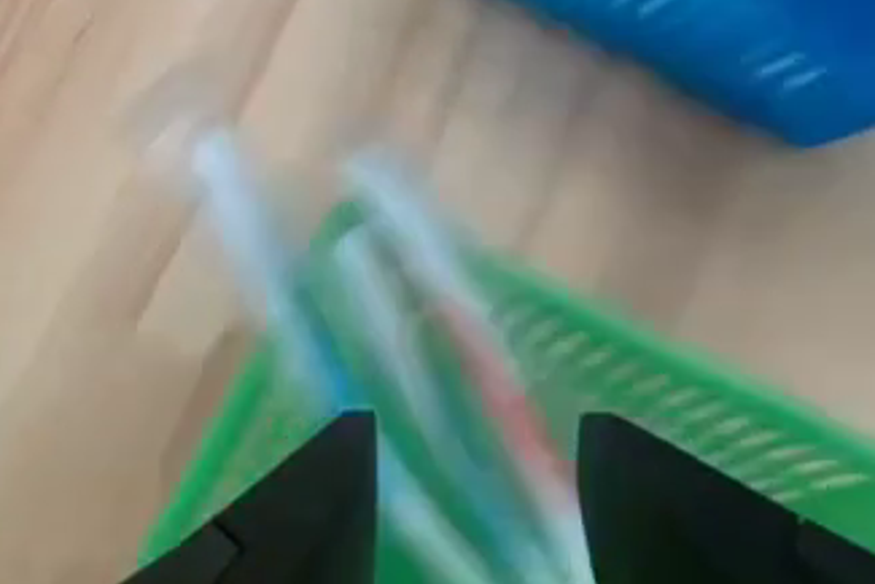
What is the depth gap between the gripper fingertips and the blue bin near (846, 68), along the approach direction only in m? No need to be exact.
Measured along the approach axis, the fingertips are short of the blue bin by 0.12 m.

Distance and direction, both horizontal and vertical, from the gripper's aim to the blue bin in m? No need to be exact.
To line the gripper up with the blue bin, it should move 0.10 m right and 0.04 m up.

